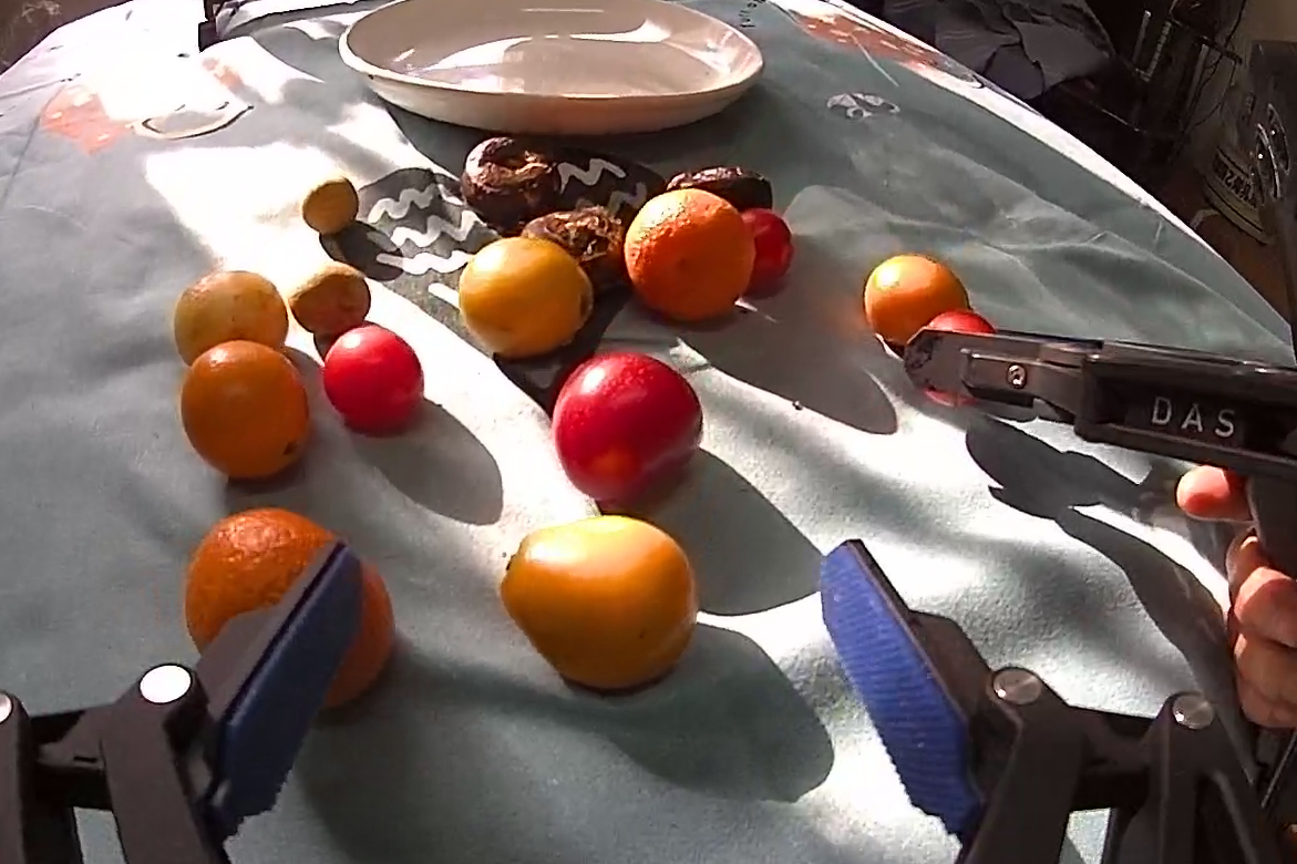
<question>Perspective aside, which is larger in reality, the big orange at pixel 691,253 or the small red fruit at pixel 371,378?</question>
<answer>big orange</answer>
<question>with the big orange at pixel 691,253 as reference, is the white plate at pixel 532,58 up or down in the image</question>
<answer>up</answer>
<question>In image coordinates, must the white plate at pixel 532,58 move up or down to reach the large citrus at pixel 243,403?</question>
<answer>down</answer>
